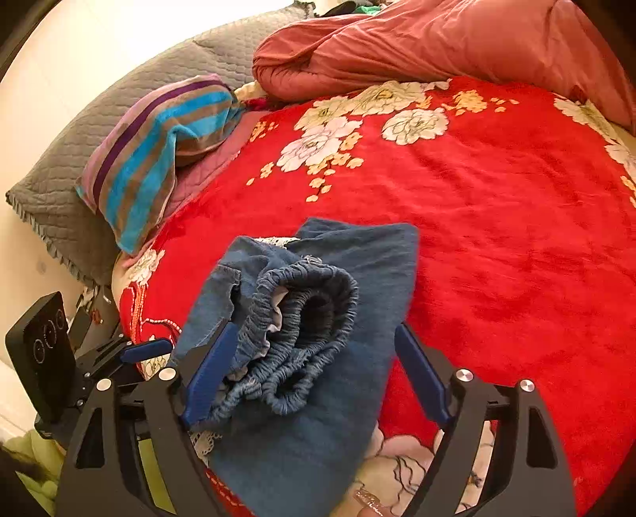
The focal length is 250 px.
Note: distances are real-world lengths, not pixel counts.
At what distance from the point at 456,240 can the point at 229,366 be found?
184mm

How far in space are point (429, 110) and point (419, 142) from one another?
10.3cm

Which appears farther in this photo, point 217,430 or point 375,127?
point 375,127

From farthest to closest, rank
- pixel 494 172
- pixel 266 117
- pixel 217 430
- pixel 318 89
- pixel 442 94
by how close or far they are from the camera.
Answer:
pixel 266 117 → pixel 318 89 → pixel 442 94 → pixel 494 172 → pixel 217 430

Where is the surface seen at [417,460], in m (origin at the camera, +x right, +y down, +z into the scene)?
(0.056, 0.110, 0.093)

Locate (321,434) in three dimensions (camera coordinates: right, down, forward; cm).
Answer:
(0.3, 10.3, 11.9)

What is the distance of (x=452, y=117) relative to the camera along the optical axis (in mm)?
272

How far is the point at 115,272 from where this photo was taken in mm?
593

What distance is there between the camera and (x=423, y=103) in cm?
32.6

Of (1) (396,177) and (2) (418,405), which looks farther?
(1) (396,177)

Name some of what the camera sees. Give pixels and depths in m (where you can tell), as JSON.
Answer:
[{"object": "striped towel", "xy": [159, 159], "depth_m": 0.500}, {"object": "grey quilted pillow", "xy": [92, 131]}, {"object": "pants", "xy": [370, 263], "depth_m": 0.174}, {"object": "bunched elastic waistband", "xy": [306, 314], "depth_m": 0.148}]

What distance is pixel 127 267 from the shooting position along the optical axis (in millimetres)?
519

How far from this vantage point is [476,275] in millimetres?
150

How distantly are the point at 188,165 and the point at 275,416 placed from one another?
27.68 inches

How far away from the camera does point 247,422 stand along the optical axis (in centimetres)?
13.8

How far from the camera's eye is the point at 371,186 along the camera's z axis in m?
0.26

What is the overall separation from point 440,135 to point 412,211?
0.15 metres

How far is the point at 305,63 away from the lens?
582 mm
